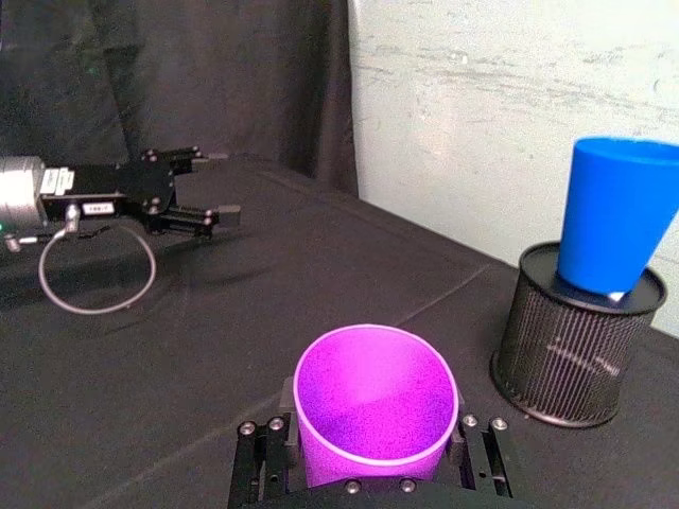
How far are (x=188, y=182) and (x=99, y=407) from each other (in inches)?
18.92

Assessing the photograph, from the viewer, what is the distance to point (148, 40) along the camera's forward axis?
71.5cm

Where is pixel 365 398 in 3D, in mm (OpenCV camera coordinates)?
(11, 56, 164)

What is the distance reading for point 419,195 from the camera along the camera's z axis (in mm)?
926

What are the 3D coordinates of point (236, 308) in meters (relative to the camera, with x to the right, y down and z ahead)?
(-0.096, 0.050, 0.393)

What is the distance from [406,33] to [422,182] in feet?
0.981

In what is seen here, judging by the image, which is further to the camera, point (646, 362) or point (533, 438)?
point (646, 362)

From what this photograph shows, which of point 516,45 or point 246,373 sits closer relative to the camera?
point 246,373

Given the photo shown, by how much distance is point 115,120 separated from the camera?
2.384 ft

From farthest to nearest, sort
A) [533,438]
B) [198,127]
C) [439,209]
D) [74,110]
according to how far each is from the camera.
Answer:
[439,209] > [198,127] > [74,110] > [533,438]

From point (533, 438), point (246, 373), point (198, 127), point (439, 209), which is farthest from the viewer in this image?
point (439, 209)

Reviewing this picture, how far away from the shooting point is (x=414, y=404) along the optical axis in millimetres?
158

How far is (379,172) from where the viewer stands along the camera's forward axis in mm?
1011

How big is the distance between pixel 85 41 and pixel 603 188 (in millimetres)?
763

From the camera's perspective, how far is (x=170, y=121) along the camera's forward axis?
787 mm

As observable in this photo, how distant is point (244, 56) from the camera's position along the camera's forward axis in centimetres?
81.2

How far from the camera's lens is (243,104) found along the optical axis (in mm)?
847

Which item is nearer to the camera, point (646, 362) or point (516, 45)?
point (646, 362)

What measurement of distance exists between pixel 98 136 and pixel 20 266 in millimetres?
348

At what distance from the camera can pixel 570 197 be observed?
9.58 inches

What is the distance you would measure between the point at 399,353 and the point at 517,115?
0.653 meters

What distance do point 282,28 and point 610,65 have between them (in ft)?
1.918

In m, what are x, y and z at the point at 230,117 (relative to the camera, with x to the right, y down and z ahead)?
(-0.218, -0.280, 0.844)
